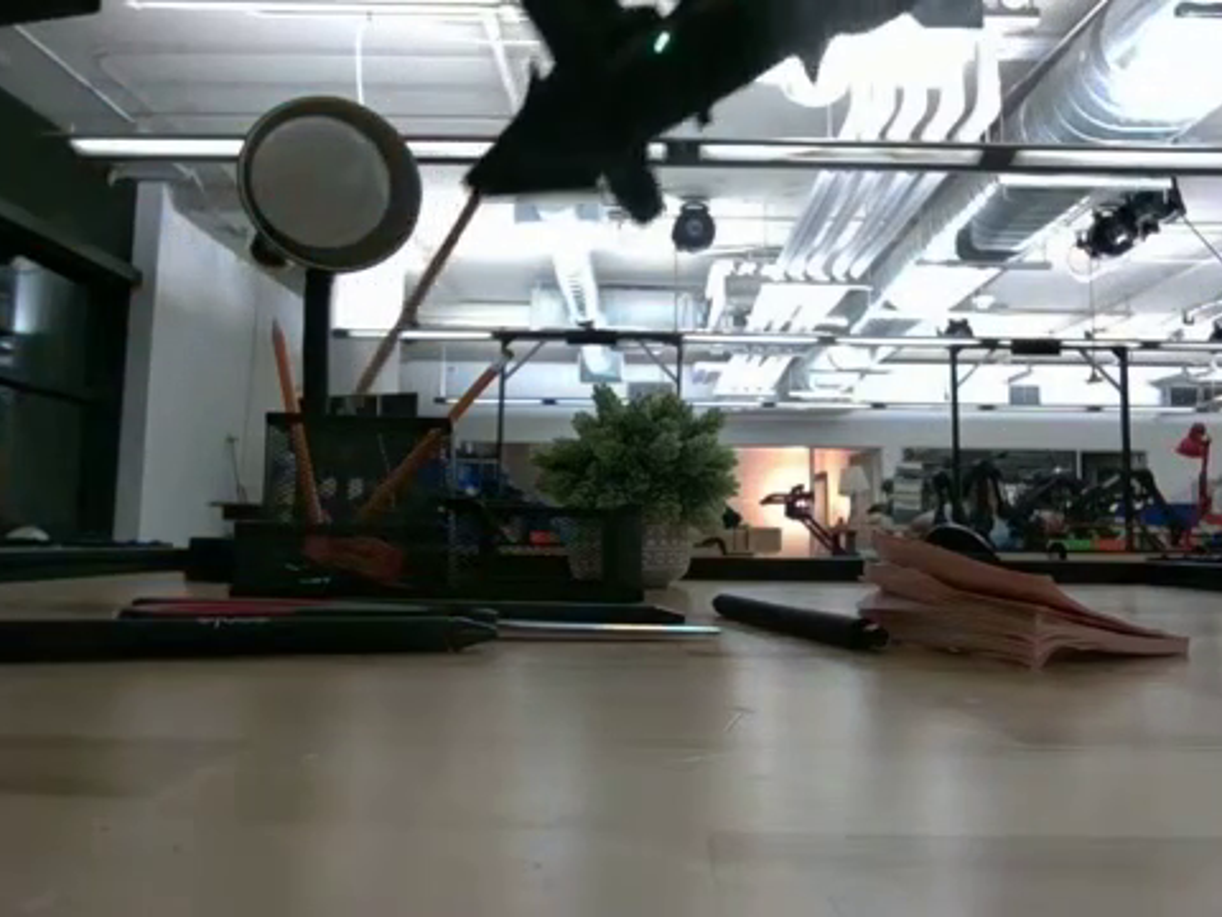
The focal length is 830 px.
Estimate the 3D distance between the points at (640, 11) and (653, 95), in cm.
5.0
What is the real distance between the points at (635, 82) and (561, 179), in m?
0.07
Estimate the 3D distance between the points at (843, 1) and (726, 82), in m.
0.08
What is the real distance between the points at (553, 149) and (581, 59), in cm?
6.8
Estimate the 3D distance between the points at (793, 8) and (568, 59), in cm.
14.1
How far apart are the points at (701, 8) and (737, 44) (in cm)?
2.7
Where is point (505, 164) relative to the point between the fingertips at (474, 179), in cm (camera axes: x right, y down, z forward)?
2.1, -0.3, -1.6
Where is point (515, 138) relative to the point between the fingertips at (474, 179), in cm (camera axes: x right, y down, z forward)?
2.7, -1.7, -1.8
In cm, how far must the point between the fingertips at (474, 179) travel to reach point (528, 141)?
4.3
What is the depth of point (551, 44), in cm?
39.6
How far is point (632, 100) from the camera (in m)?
0.46
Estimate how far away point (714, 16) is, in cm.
45.6
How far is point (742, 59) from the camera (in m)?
0.47
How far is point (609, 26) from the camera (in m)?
0.47
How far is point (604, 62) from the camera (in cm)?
42.2
